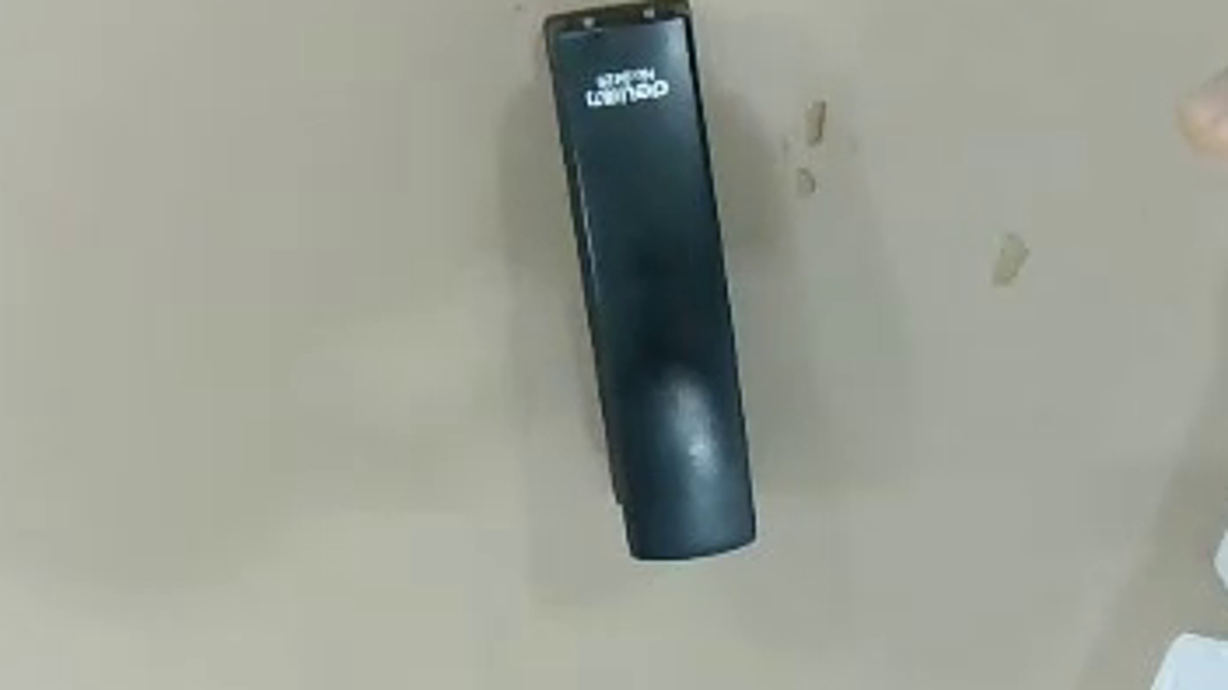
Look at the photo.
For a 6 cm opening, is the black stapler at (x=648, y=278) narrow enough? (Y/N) Y
